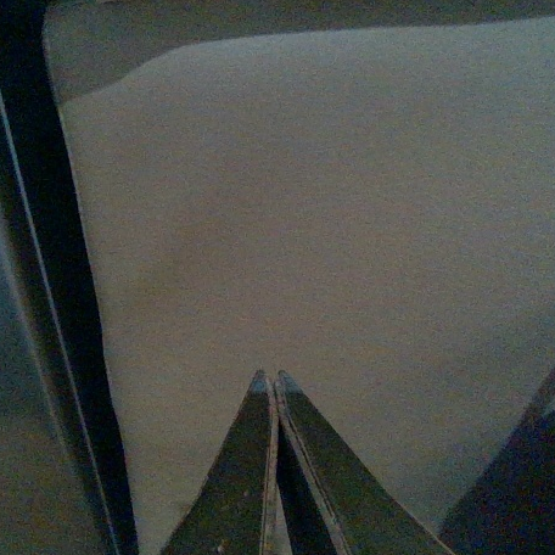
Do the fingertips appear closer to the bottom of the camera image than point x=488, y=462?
no

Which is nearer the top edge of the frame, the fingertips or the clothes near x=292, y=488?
the fingertips

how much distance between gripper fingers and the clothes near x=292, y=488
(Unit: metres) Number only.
0.025

